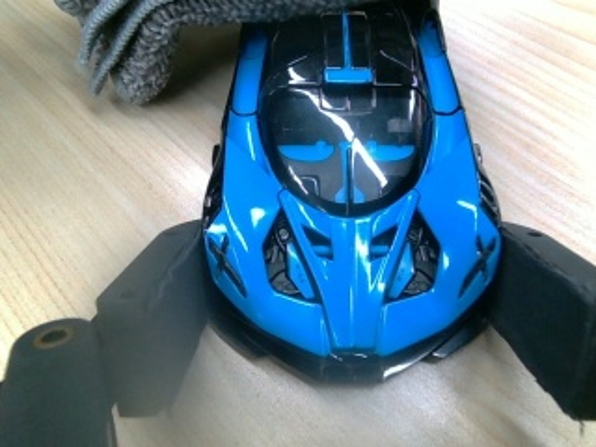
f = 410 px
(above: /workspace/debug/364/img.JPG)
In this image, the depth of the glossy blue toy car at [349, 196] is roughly 94mm.
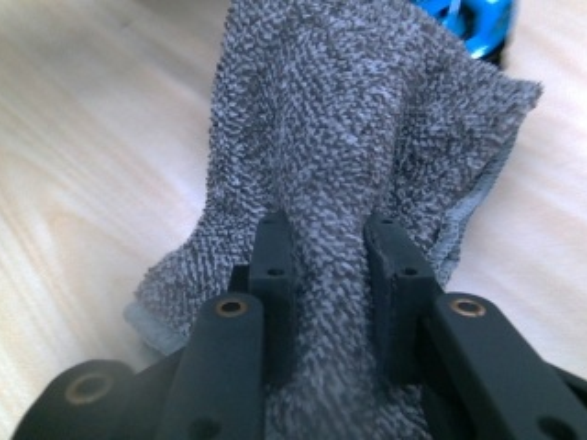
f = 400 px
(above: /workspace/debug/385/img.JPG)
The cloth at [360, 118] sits 99mm from the camera.
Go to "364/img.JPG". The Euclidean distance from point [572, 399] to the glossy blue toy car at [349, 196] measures 56mm.
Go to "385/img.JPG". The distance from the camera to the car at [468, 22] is 141mm.
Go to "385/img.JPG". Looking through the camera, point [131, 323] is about 104mm away.
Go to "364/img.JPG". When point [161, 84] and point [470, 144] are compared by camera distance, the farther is point [161, 84].
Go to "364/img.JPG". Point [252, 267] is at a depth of 88mm.
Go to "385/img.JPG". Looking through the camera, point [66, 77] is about 171mm away.
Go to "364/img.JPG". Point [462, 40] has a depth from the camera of 155mm.
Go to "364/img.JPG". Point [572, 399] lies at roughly 65mm from the camera.
